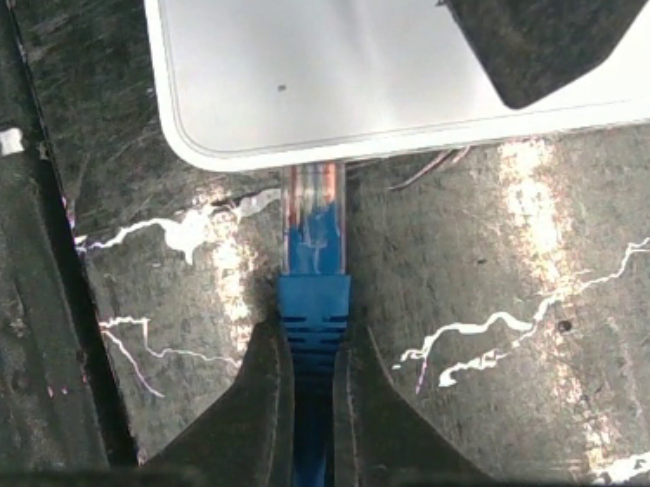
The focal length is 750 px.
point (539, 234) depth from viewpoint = 14.9 cm
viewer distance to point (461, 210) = 15.0 cm
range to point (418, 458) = 8.3 cm
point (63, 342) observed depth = 15.9 cm
